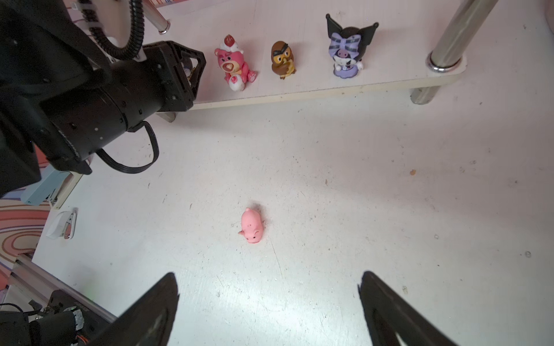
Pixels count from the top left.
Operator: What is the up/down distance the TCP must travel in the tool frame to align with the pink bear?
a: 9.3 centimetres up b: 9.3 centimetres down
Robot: a
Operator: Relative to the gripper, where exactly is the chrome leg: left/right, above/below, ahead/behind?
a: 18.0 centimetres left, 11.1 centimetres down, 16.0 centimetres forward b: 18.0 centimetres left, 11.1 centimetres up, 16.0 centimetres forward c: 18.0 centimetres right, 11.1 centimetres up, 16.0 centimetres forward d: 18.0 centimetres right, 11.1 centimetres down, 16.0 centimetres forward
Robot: c
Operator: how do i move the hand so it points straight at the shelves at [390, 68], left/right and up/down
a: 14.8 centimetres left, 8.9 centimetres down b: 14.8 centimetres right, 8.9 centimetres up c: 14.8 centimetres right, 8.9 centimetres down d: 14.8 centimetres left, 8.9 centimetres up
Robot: b
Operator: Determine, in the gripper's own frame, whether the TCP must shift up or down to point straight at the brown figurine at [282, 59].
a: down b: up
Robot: b
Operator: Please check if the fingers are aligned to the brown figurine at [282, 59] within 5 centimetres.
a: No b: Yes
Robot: a
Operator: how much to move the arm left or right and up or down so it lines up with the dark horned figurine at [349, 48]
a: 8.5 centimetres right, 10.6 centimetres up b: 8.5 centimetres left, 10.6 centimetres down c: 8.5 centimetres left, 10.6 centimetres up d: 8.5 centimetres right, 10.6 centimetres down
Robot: a
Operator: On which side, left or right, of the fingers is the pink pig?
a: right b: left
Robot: b
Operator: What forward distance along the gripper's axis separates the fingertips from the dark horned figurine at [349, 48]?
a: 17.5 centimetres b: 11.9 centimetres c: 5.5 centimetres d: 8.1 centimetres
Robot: a
